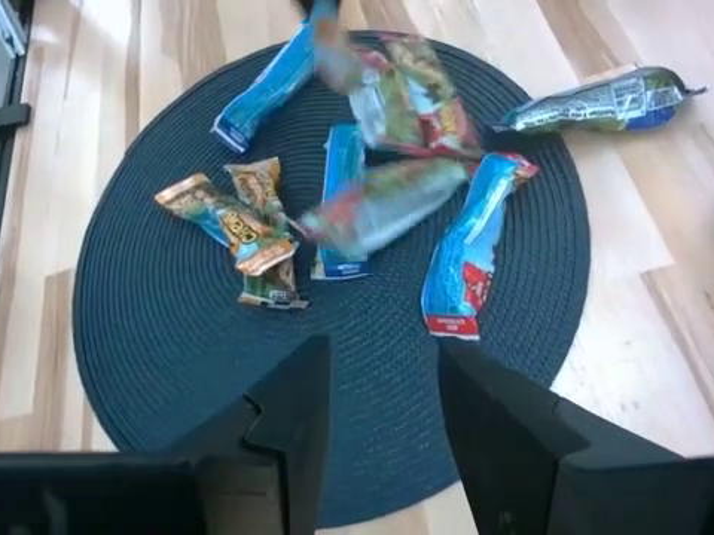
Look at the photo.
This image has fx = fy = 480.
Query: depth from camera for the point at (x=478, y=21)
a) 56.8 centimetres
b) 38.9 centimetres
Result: b
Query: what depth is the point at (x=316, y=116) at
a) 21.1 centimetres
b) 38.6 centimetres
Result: b
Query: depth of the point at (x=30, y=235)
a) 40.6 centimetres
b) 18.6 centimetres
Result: a
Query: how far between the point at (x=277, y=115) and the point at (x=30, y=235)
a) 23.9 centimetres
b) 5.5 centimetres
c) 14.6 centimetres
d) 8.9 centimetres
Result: a
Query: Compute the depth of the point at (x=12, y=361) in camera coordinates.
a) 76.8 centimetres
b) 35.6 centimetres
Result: b
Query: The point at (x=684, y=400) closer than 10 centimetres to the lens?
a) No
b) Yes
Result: a
